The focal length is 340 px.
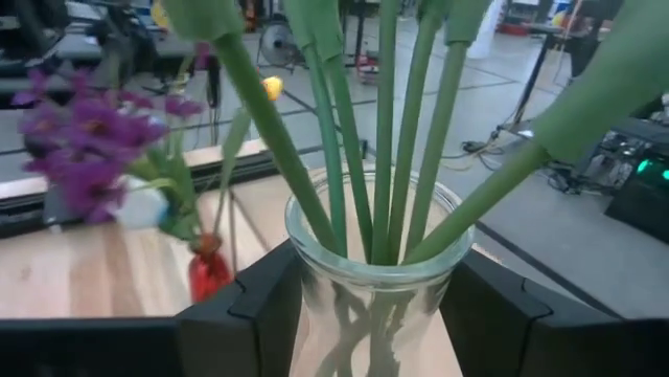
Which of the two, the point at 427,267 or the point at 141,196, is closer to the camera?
the point at 427,267

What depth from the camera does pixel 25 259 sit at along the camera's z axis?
1.560 ft

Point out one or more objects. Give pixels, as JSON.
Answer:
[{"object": "clear glass vase", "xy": [371, 298]}]

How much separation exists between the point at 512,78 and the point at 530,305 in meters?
5.242

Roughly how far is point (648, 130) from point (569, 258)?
1126 millimetres

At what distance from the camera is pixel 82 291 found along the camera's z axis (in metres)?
0.440

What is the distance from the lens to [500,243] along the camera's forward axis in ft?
6.537

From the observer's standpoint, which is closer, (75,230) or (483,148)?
(75,230)

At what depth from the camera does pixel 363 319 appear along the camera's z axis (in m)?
0.082

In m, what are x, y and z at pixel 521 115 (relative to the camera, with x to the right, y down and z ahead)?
(1.796, -0.719, 3.267)

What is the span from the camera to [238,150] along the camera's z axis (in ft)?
1.207

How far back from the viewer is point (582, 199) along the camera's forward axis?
2.450 metres

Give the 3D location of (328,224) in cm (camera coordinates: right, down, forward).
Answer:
(-0.2, 0.8, 8.2)

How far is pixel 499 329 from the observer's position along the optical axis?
6.8 centimetres

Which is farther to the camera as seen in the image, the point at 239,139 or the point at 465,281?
the point at 239,139

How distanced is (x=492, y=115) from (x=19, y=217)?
3.926 m

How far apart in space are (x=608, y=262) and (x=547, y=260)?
363mm

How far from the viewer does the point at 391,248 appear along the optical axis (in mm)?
90
